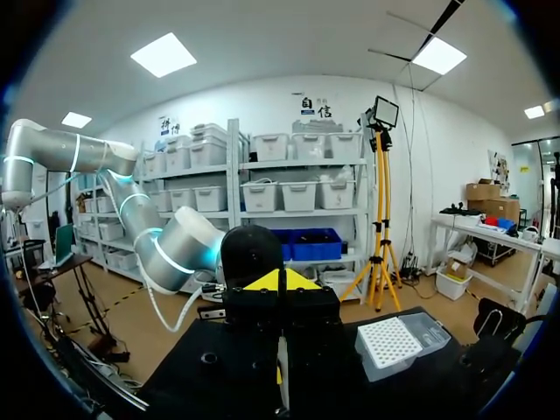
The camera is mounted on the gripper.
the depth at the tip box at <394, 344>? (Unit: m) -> 0.23 meters
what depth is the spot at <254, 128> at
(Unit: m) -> 2.02 meters
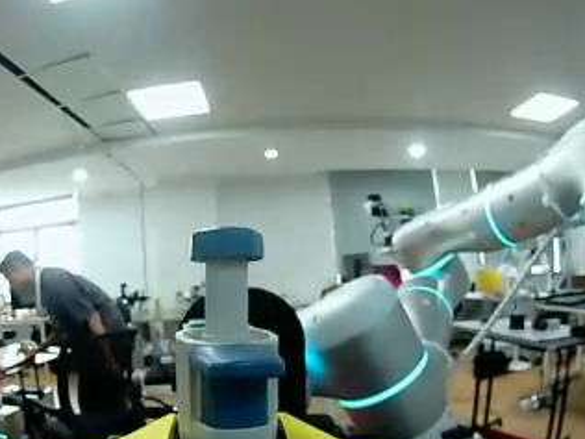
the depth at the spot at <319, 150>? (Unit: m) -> 4.68 meters
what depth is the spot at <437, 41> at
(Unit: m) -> 2.54 meters
